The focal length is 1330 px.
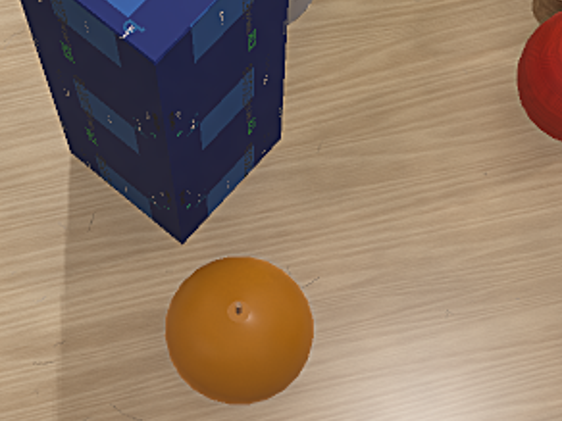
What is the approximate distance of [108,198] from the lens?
0.66m

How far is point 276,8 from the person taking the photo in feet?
1.76

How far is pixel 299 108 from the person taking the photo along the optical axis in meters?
0.68

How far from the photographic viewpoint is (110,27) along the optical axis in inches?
18.62

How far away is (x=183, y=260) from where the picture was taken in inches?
25.54

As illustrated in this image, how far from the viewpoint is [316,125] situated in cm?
67.5

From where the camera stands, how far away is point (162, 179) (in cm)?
58.1
